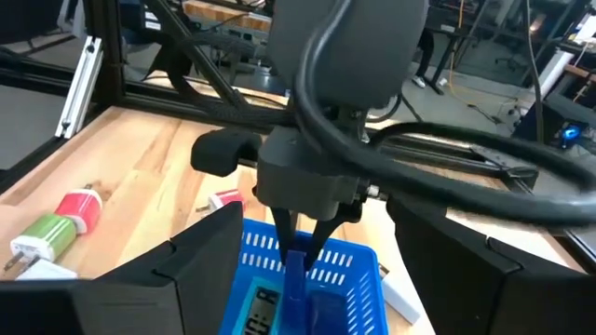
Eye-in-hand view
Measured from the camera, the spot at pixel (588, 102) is 112.3 in away.
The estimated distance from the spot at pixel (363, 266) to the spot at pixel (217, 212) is 8.6 in.
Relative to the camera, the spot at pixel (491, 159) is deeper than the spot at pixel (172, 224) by 11.0 in.
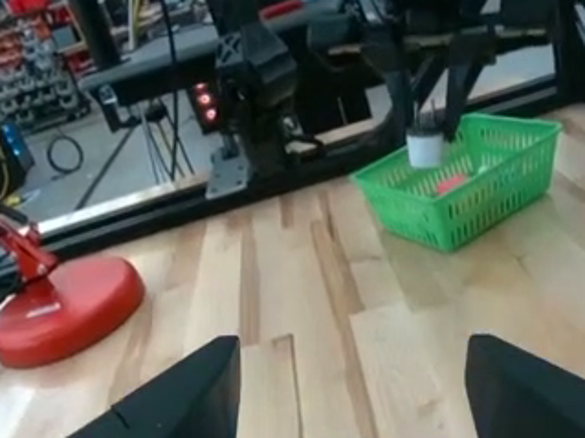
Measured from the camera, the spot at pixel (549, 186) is 20.1 in away.
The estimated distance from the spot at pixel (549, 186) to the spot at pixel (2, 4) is 206.6 in.
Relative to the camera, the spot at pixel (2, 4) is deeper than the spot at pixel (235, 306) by 169.4 in.
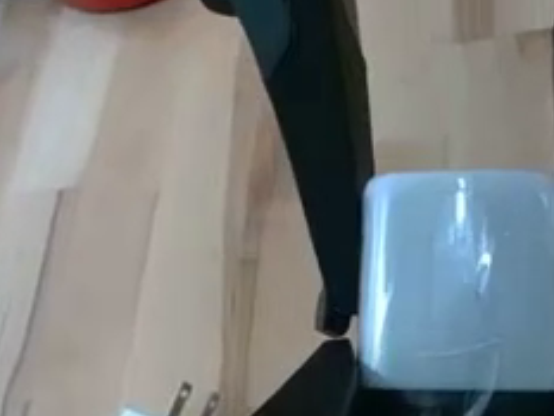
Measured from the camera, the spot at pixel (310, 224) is 4.2 in away.
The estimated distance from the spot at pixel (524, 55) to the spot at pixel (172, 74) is 6.7 in.
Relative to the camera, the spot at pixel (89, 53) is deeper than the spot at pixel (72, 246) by 2.2 in.
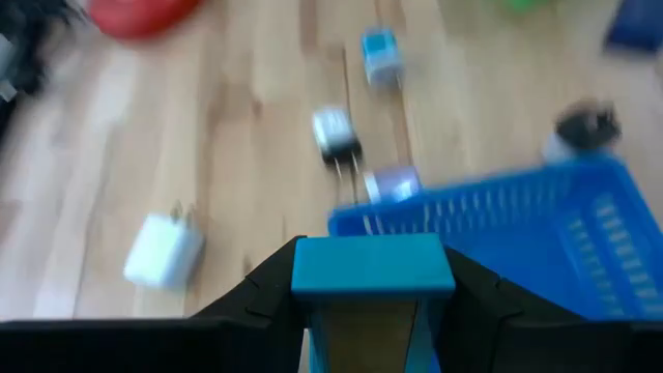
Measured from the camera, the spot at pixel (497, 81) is 10.2 in away.
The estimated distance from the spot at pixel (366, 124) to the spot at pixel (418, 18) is 4.7 in.
